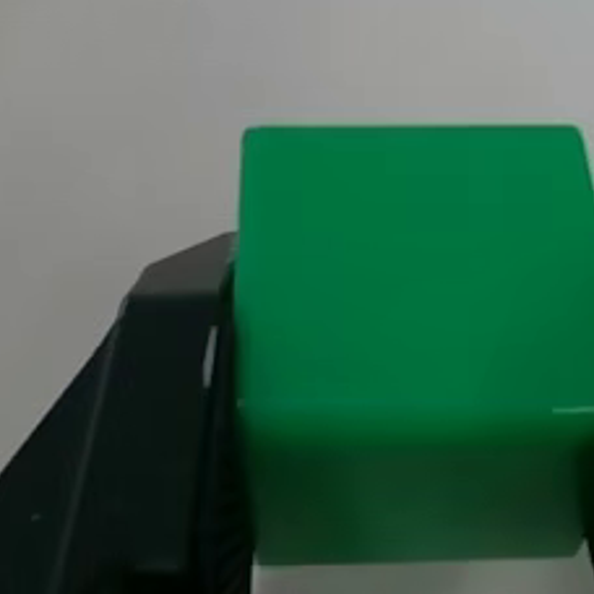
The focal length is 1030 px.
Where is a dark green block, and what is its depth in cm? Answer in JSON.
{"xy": [431, 329], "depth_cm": 7.4}
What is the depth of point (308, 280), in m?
0.077
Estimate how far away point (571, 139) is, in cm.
8.7
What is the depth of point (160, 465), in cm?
6.1
